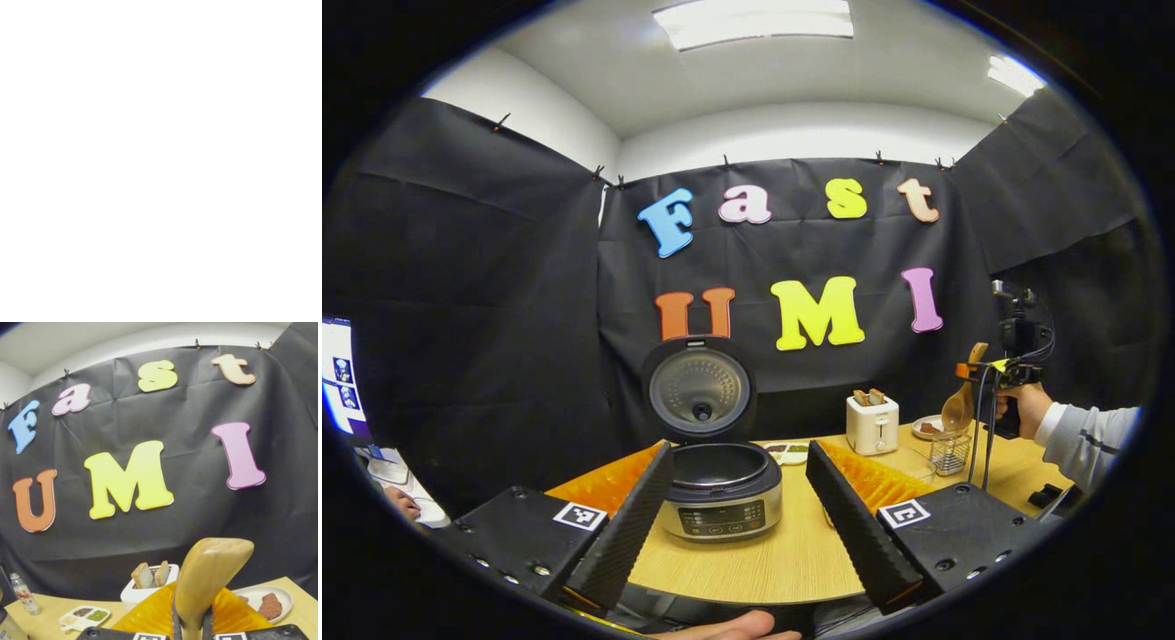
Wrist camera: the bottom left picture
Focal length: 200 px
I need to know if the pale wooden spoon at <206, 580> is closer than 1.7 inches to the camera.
no
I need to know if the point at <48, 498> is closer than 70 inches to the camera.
yes
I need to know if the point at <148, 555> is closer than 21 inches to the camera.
no
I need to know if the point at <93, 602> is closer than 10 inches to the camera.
no
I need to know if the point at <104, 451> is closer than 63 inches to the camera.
yes
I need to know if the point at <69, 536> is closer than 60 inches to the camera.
yes
